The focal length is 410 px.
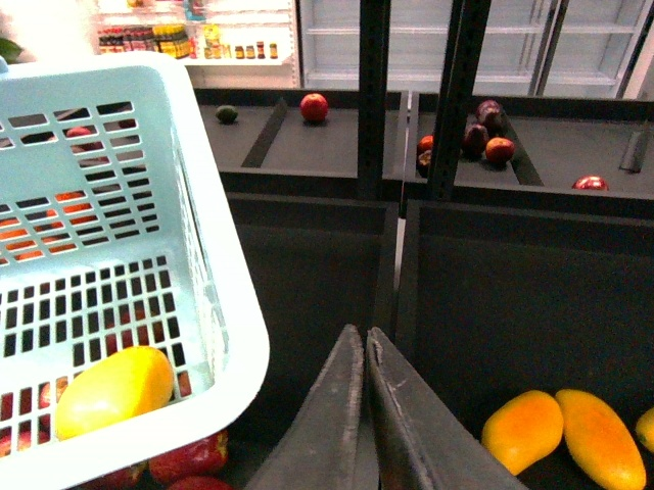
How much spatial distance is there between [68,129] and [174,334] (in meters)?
0.20

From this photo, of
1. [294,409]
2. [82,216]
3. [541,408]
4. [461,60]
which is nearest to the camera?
[294,409]

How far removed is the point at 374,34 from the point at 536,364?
1.918ft

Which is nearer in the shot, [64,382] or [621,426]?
[64,382]

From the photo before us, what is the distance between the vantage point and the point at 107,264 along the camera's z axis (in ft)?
1.33

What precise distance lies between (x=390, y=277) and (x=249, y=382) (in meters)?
0.56

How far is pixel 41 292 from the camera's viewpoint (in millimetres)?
391

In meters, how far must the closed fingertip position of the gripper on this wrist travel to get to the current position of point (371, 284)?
0.63

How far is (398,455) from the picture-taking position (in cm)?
7.2

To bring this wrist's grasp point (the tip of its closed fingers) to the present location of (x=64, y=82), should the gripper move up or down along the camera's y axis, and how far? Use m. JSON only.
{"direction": "up", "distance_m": 0.143}

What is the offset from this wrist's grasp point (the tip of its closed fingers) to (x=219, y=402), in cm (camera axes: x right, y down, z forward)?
(-5.1, 3.9, 6.1)

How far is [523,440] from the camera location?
0.45m

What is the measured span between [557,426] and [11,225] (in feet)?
1.96

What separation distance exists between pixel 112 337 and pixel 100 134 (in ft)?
0.58

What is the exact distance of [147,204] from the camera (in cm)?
39.7

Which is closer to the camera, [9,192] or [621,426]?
[9,192]

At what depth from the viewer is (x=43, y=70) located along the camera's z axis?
283 mm

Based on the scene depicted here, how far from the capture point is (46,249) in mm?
384

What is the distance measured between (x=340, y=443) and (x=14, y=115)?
347 mm

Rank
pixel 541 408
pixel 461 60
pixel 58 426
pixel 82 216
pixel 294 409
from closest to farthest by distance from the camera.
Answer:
pixel 294 409 → pixel 58 426 → pixel 82 216 → pixel 541 408 → pixel 461 60

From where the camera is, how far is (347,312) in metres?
0.67

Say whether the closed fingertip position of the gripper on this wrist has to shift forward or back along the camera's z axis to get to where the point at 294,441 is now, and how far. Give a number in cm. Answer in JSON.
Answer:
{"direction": "back", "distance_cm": 3.8}

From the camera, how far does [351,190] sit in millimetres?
893

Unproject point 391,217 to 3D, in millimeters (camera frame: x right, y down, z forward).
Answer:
(130, -65, 824)

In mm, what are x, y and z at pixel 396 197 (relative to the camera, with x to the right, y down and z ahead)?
(152, -115, 893)

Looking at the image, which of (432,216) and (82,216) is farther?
(432,216)

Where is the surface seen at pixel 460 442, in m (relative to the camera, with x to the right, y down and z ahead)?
(0.020, 0.030, 0.062)
